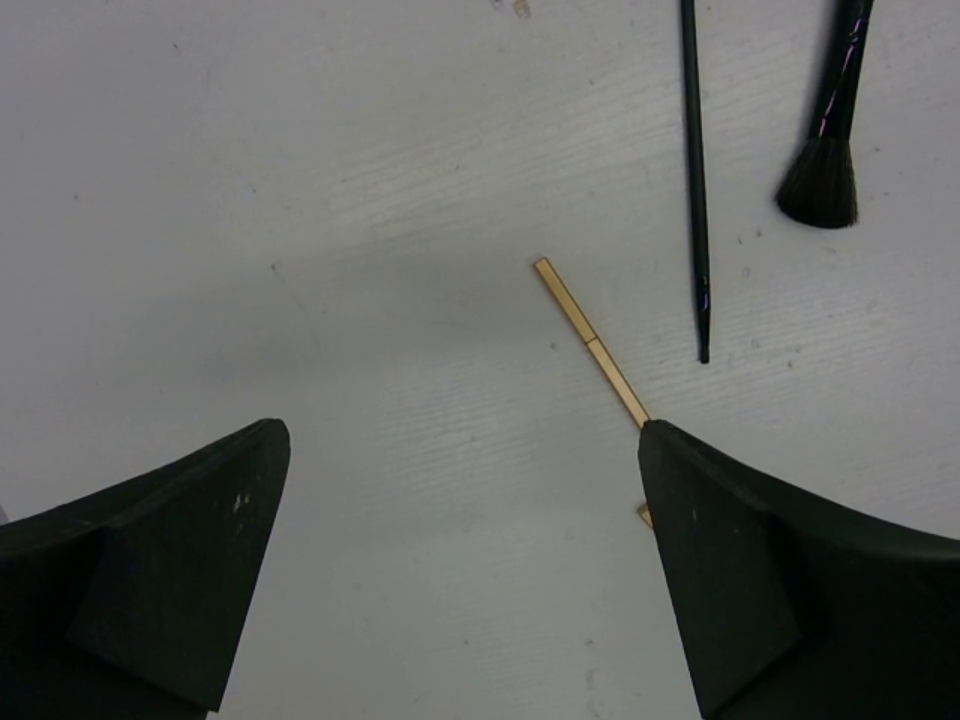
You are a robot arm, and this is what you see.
Pulling a blind down over this picture from the top, which disappears first: the wooden stick @ <590, 342> or the fuller brush @ <822, 173>?
Answer:
The fuller brush
Which border of the image, left or right, is nearer to the fuller brush @ <822, 173>?
Answer:
Right
Is the fuller brush @ <822, 173> less or more of a hazard to an arm working on the right side of the view than to one on the left?
Answer:
More
From the camera's perspective, should a hand pushing the thin brush @ <696, 180> sideways toward the gripper start on its left or right side?
Answer:
Right
If the gripper moved left, as seen from its wrist camera, would that carry it toward the thin brush @ <696, 180>?
Answer:
No
